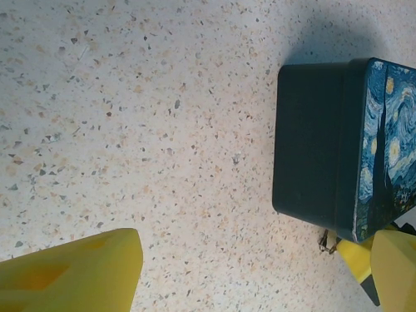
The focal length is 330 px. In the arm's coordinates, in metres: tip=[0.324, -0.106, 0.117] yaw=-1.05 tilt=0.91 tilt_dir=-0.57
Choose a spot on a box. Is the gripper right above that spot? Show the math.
Box: at (318, 148)
Spot straight below the gripper: (99, 180)
Offset right in the picture: about 0.140 m
Offset up in the picture: about 0.004 m
Picture right, in the arm's axes = (cos(yaw), sin(yaw)) = (cos(-1.05), sin(-1.05)) = (0.498, -0.867)
Picture up, in the arm's axes = (-sin(yaw), cos(yaw)) = (0.867, 0.498)
Move = offset right * picture right + offset up * picture up = 0.140 * (0.498, -0.867) + 0.004 * (0.867, 0.498) = (0.073, -0.119) m
Target = tip + move = (0.324, -0.106) + (0.073, -0.119) = (0.397, -0.225) m
Length of the move = sqrt(0.073^2 + (-0.119)^2) = 0.140 m
Lined up (within 0.02 m)? 0.140 >= 0.02, so no
